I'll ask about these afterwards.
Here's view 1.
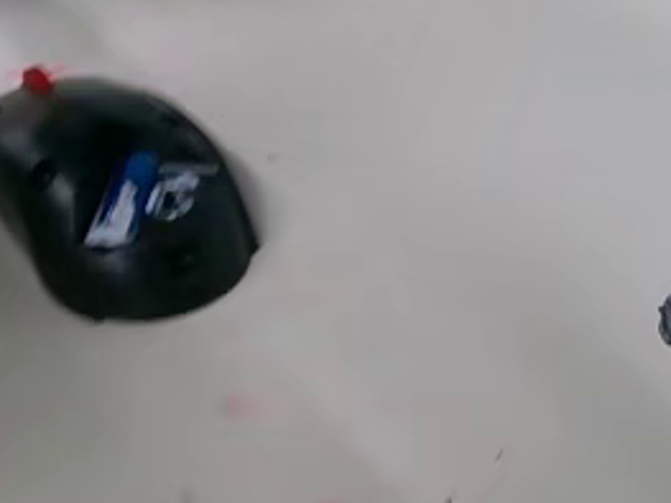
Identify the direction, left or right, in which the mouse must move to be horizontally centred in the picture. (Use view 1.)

Right.

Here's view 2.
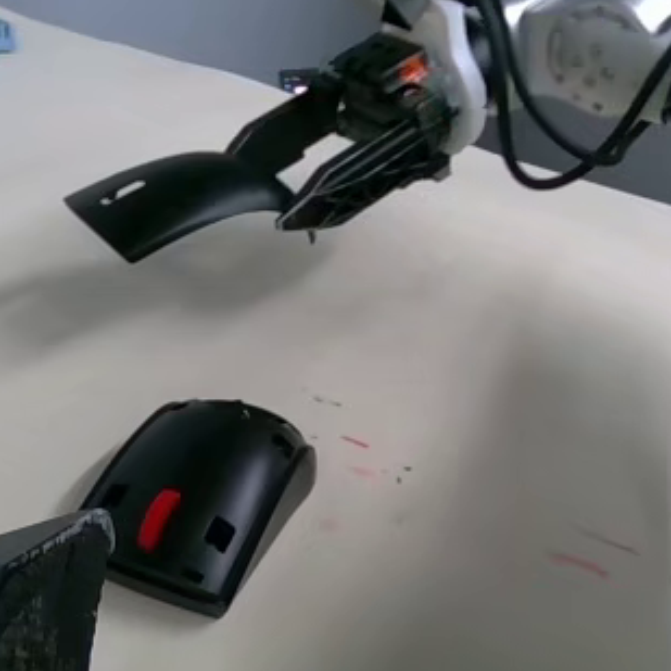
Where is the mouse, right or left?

Left.

